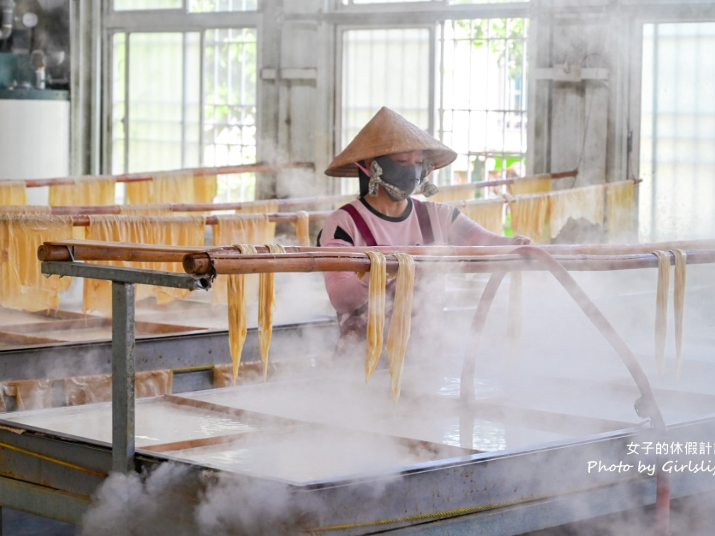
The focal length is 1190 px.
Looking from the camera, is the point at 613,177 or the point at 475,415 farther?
the point at 613,177

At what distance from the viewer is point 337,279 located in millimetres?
3862

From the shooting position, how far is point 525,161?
904 centimetres

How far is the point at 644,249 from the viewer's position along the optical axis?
372 cm

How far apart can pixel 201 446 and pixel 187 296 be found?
3.40 meters

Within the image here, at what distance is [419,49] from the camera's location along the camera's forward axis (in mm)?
9581

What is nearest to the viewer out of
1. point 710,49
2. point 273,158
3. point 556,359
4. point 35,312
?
point 556,359

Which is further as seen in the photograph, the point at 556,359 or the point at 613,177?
the point at 613,177

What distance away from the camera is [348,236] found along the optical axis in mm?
3956

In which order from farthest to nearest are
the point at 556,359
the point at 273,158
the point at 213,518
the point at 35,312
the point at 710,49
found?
the point at 273,158 > the point at 710,49 > the point at 35,312 > the point at 556,359 > the point at 213,518

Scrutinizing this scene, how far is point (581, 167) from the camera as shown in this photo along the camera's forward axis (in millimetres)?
8683

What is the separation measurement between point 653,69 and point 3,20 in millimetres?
5946

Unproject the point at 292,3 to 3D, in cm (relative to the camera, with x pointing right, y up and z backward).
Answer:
(-55, 224, -1012)

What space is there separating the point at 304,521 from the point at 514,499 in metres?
0.63

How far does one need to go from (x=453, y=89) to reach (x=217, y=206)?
3349mm

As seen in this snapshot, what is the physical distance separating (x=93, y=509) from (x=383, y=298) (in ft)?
2.95

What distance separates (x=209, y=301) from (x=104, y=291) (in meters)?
1.04

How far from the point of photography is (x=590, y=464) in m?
3.14

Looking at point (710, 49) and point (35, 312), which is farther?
point (710, 49)

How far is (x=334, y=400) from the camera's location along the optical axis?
3.87 meters

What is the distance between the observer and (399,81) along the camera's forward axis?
975cm

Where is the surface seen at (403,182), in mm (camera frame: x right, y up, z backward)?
(157, 290, -4043)

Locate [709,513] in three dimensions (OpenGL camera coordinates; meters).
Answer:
(1.20, -0.84, -4.06)
